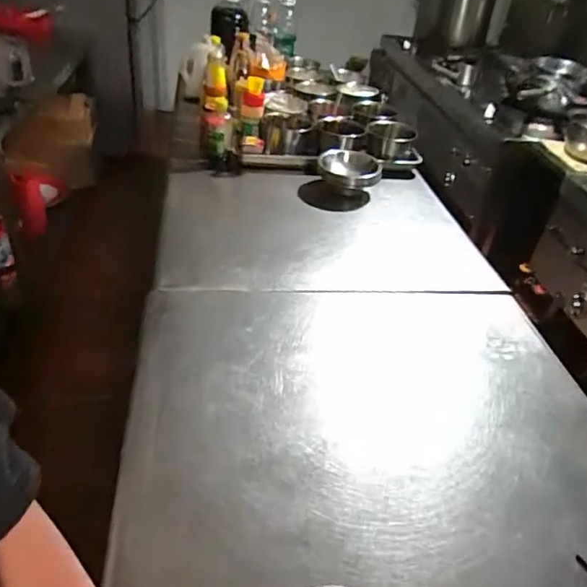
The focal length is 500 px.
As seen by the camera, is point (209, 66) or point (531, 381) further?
point (209, 66)

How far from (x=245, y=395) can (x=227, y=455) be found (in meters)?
0.112

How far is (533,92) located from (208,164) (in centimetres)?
137.2

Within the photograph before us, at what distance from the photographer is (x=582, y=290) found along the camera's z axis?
1666 millimetres

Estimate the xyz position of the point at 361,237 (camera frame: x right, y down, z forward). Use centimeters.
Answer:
(16.6, -13.8, 121.8)

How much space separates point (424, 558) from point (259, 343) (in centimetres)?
42.6

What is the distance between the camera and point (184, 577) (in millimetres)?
577

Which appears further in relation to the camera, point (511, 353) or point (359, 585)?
point (511, 353)

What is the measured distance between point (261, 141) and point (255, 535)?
1.100 meters

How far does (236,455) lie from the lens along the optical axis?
70.3 centimetres

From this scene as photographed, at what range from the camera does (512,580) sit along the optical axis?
0.606 metres

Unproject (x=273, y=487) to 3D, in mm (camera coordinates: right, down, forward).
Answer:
(-27, 261, 673)

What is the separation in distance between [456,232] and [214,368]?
76.8 cm

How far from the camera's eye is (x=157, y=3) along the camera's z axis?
2389mm

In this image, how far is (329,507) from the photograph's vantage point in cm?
65.7

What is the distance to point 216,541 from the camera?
0.614m

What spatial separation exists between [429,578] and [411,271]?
669 millimetres

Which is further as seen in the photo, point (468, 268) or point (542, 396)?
point (468, 268)

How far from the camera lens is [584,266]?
168.2 cm

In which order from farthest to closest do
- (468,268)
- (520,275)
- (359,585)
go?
(520,275) → (468,268) → (359,585)

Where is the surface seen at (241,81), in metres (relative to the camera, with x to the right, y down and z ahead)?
(-0.168, -0.685, 1.624)

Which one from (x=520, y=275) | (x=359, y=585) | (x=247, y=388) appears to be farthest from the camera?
(x=520, y=275)

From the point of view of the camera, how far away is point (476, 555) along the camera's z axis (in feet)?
2.061
